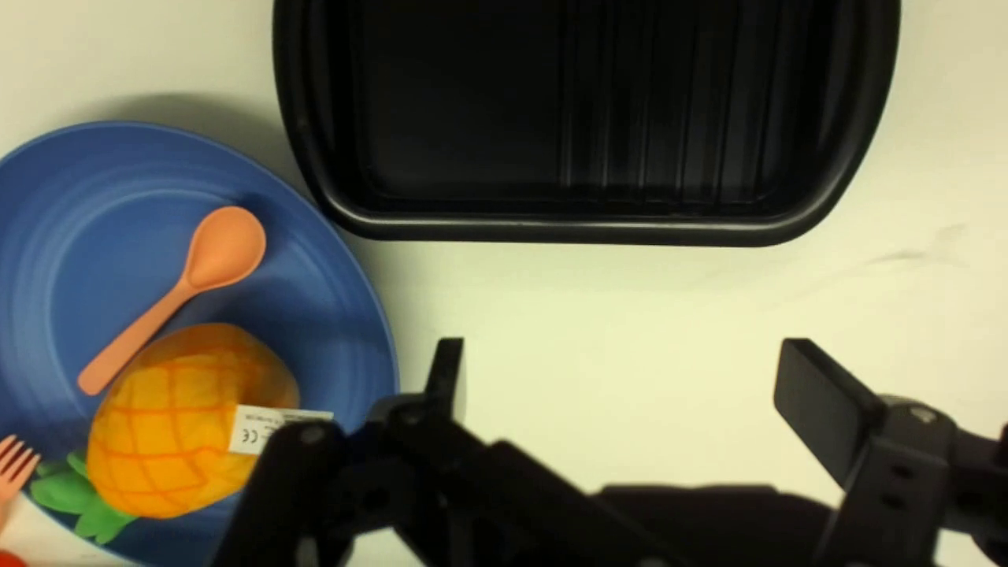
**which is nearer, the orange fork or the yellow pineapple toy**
yellow pineapple toy

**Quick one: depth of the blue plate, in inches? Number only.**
12.3

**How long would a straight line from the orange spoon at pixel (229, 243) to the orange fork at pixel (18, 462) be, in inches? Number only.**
7.1

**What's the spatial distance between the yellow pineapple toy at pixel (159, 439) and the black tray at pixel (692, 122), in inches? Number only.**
11.3

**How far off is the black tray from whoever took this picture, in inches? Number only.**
10.8

